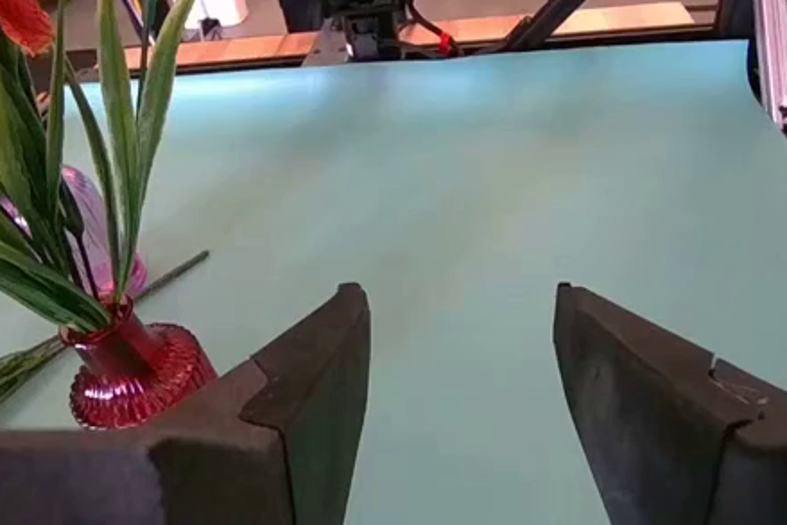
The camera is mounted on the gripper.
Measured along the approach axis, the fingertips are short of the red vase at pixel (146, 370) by 4.6 in.
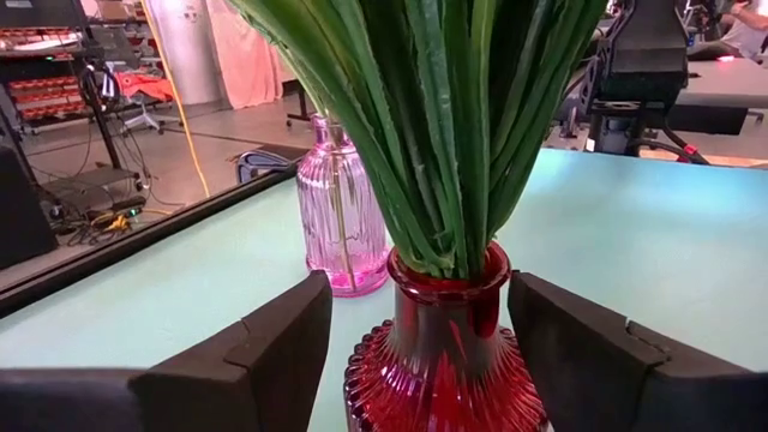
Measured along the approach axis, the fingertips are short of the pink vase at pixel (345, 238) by 5.8 in.
